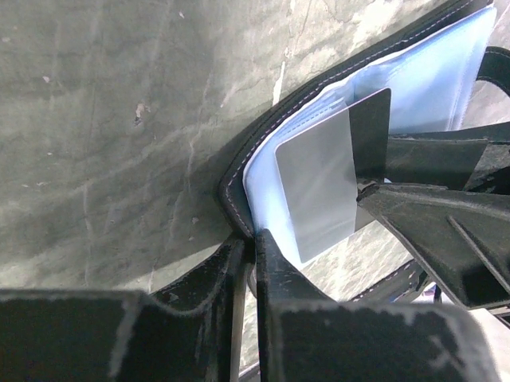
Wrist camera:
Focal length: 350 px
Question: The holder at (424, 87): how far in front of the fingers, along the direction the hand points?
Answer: ~5 cm.

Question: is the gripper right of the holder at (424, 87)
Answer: No.

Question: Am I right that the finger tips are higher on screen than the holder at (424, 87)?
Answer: No.

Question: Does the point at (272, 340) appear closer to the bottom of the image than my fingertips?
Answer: Yes.

